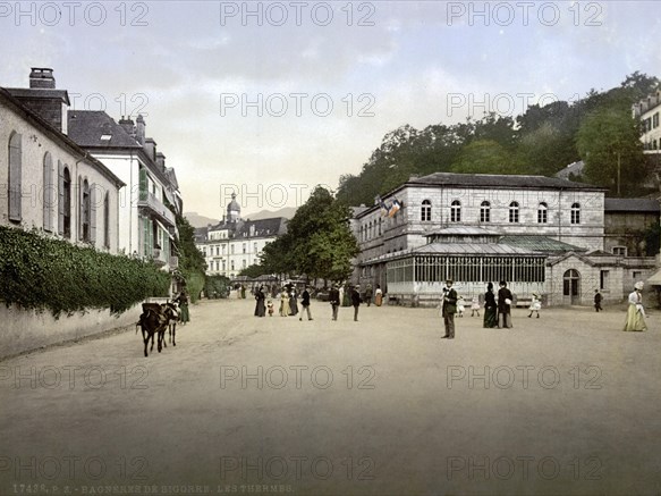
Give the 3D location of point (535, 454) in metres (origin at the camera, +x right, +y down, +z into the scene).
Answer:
(1.95, 1.96, 6.44)

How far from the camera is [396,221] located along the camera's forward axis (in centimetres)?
6212

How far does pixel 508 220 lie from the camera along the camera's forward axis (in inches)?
2342

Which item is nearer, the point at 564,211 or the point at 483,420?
the point at 483,420

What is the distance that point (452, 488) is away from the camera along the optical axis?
5476 mm

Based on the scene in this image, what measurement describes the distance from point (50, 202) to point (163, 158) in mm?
34178

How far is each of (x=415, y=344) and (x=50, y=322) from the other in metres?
9.44

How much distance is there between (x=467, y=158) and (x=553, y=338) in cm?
5982

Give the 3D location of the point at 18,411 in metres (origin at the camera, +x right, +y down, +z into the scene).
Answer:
(-3.88, 2.03, 8.46)

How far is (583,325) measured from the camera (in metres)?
26.9

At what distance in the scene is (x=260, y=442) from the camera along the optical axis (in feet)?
22.3

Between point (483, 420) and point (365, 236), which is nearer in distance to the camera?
point (483, 420)

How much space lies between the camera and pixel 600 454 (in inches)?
255

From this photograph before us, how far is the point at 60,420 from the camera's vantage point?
25.7ft

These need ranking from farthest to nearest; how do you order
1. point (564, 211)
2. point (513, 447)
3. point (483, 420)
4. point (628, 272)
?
point (564, 211) > point (628, 272) > point (483, 420) > point (513, 447)

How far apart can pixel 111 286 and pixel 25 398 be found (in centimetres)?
1454

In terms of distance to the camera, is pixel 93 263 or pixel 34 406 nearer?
pixel 34 406

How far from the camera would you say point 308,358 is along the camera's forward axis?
47.5ft

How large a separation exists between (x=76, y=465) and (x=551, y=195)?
191 feet

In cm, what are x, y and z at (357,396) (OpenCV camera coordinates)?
(38, 207, 944)

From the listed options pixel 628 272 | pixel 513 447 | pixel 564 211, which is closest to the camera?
pixel 513 447

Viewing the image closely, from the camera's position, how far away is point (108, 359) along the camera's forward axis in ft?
48.2

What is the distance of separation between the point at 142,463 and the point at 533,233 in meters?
57.0
